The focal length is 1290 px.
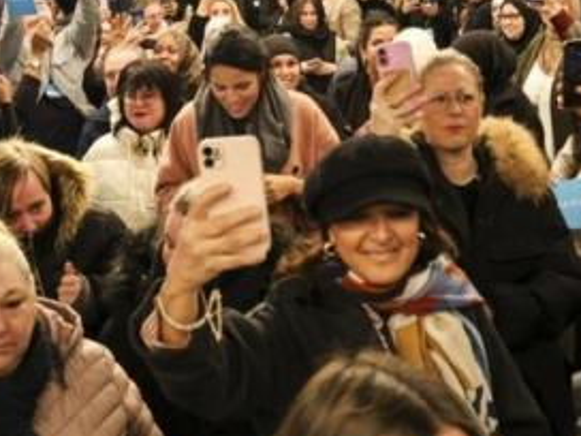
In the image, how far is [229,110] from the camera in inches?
149

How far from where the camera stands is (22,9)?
615 cm

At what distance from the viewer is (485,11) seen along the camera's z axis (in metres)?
7.21

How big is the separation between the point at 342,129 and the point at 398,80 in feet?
5.73

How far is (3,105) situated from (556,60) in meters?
2.41

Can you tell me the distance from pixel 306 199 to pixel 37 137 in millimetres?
3496

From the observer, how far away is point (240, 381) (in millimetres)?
1976

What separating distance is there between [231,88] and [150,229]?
479 mm

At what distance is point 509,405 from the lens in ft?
7.40

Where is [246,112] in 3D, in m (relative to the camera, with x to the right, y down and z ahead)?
(-0.13, -0.31, 3.82)

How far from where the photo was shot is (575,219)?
332cm

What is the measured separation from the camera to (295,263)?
7.52 ft

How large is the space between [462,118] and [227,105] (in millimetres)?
890

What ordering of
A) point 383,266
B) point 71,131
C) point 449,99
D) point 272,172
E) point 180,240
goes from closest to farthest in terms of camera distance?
point 180,240, point 383,266, point 449,99, point 272,172, point 71,131

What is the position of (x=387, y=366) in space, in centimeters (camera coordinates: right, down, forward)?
(11, 17, 154)

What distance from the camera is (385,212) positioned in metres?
2.20

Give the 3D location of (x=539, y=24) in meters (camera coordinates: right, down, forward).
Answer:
(1.20, -0.93, 6.20)

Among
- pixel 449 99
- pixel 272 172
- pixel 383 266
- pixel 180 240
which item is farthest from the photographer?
pixel 272 172

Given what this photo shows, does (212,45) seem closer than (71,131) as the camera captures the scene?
Yes

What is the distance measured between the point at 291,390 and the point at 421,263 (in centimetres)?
33

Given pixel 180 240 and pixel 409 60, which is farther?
pixel 409 60

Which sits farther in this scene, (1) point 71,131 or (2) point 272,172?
(1) point 71,131

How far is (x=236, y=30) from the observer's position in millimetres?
3907
